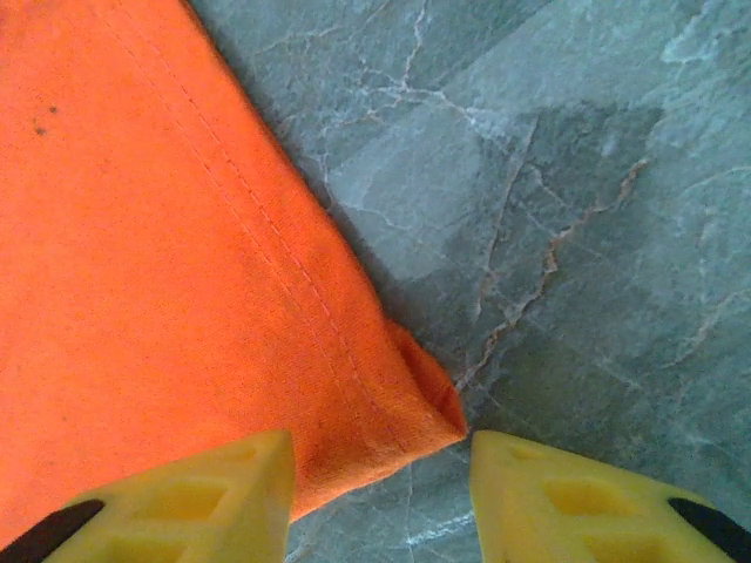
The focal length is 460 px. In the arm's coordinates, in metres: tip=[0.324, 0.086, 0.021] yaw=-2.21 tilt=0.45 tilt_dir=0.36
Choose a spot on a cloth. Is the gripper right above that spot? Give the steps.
Cloth: at (189, 307)
Spot straight below the gripper: (385, 444)
Gap right in the image ≈ -0.051 m
Gap up in the image ≈ 0.025 m
Image right, in the arm's axes = (cos(yaw), sin(yaw)) = (cos(-2.21), sin(-2.21)) = (-0.597, -0.803)
Image up, in the arm's axes = (-sin(yaw), cos(yaw)) = (0.803, -0.597)
Move = gap right · image right + gap up · image up = -0.051 · (-0.597, -0.803) + 0.025 · (0.803, -0.597) = (0.051, 0.026) m
Target = tip + move = (0.324, 0.086) + (0.051, 0.026) = (0.375, 0.112) m
Distance to move = √(0.051² + 0.026²) = 0.057 m
Lined up (within 0.02 m)? 0.057 ≥ 0.02, so no
